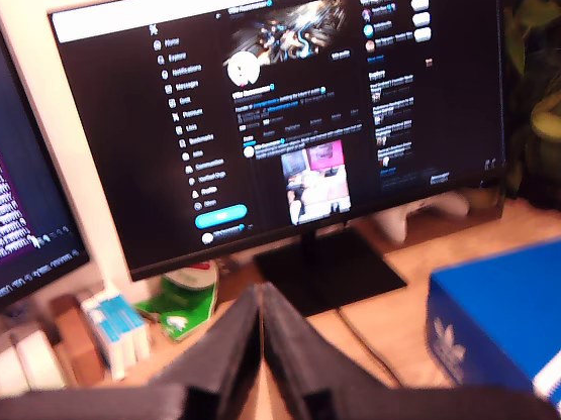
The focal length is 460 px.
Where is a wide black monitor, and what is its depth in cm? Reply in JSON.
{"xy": [287, 101], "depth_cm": 55.8}
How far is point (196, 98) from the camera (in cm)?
53.4
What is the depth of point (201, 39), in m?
0.520
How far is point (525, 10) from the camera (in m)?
0.642
